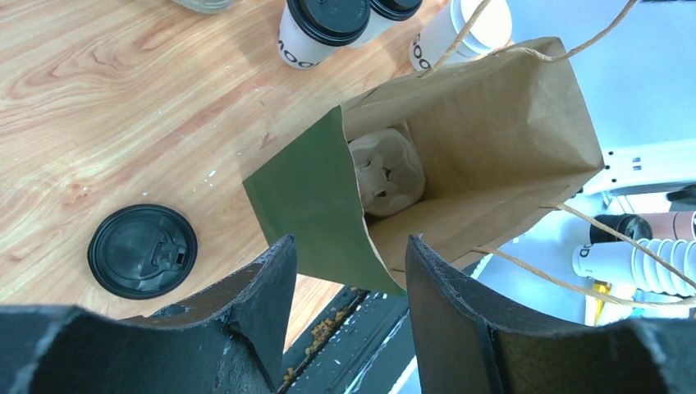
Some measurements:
**Question:** pixel (315, 187) vs pixel (58, 151), which is further away
Tell me briefly.
**Answer:** Pixel (58, 151).

**Question:** Can you tell how far the green paper bag at pixel (308, 197) is from the camera? No need to be exact. Tell me briefly.
**Answer:** Somewhere near 25 centimeters.

**Question:** At what distance from the camera does pixel (21, 299) appear? No need to be exact. Tell me briefly.
**Answer:** Around 31 centimeters.

**Question:** Does the camera see pixel (643, 228) at a greater distance than pixel (354, 275)? Reply YES or NO.
**Answer:** YES

**Question:** How far away does pixel (440, 202) sit from the point where this was shot? No need to be exact. Tell me briefly.
**Answer:** Estimated at 42 centimeters.

**Question:** how far away is pixel (481, 135) from the camera in this shot
No need to be exact. Tell me briefly.
**Answer:** The camera is 36 centimeters from pixel (481, 135).

**Question:** Not the pixel distance, the real one: how far is pixel (440, 202) from the green paper bag at pixel (308, 197)? No need to be exact. Tell me briefly.
**Answer:** 21 centimeters

